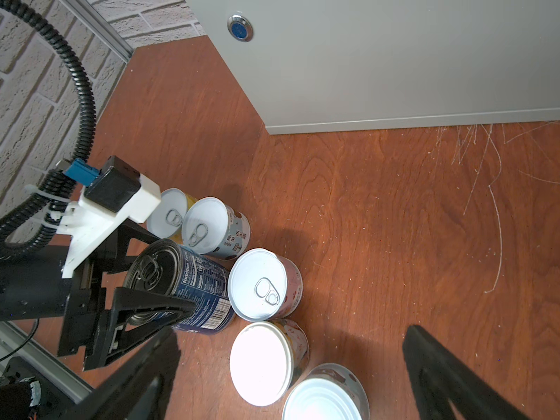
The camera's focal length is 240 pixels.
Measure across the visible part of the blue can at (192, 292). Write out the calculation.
True size ≈ 13.2 cm
Opposite edges: (143, 250), (228, 323)
Size in pixels = √((228 - 143)² + (323 - 250)²) = 112 px
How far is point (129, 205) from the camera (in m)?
0.194
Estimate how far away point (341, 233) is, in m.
0.315
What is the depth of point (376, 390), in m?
0.248
